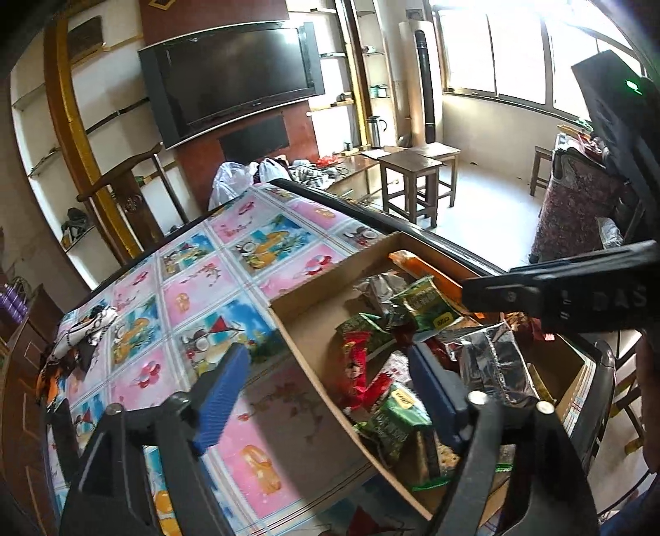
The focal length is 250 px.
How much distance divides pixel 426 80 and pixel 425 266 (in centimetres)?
272.0

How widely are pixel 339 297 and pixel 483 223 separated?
175.7cm

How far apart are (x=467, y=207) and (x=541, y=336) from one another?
1969mm

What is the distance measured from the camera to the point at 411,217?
1.508 metres

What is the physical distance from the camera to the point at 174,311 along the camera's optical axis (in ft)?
1.158

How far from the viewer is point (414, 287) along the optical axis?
23.9 cm

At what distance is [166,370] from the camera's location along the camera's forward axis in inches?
10.67

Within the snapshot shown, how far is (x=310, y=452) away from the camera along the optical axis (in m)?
0.188

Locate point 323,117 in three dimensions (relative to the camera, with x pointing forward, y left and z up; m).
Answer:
(1.841, 0.044, 1.356)

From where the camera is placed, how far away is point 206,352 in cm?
28.7

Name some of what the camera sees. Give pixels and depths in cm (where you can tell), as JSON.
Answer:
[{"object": "cardboard box", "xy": [305, 350]}, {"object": "tablecloth", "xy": [198, 283], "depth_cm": 39.5}, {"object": "red wrapper", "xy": [354, 363], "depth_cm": 20.7}]

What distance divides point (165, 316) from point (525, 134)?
309.3 cm

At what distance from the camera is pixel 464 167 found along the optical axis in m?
2.384

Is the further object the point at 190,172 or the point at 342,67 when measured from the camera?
the point at 342,67

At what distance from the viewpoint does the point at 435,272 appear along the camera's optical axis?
0.818ft

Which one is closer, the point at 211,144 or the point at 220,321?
the point at 220,321

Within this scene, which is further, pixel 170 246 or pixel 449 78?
pixel 449 78

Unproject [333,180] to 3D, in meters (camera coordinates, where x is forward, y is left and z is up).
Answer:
(1.616, -0.029, 0.651)
